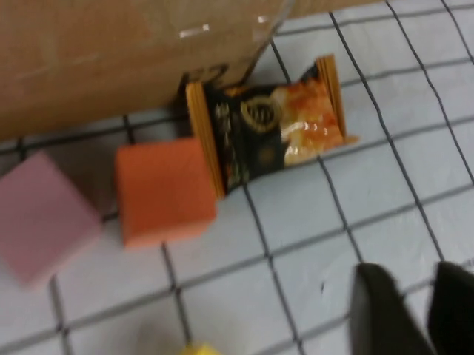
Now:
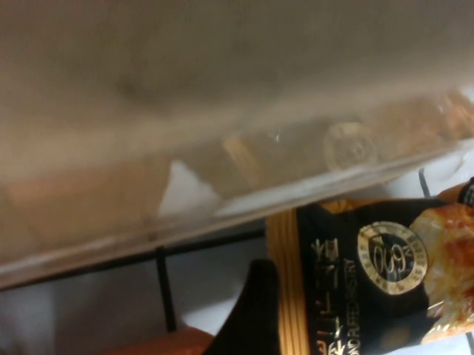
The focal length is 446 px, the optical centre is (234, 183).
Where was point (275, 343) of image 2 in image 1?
on the gripper
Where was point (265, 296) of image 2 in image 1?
on the gripper
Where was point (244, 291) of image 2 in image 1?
on the gripper
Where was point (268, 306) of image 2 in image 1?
on the gripper
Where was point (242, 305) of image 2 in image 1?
on the gripper
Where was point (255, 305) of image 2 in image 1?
on the gripper
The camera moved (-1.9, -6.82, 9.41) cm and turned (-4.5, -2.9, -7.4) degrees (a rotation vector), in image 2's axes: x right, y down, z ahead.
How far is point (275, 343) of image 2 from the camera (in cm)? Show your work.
Match in image 1: it moves with the camera, so can't triangulate
Depth by eye ~ 7.6 cm
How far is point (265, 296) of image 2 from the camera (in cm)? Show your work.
Match in image 1: it moves with the camera, so can't triangulate
Depth by eye ~ 9.1 cm
